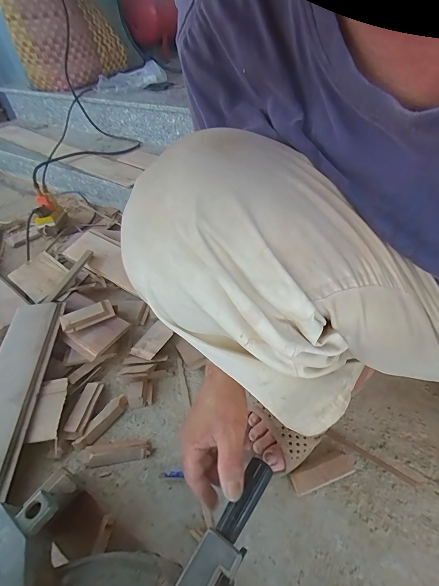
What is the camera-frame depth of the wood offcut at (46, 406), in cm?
51.2
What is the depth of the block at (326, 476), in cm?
43.8
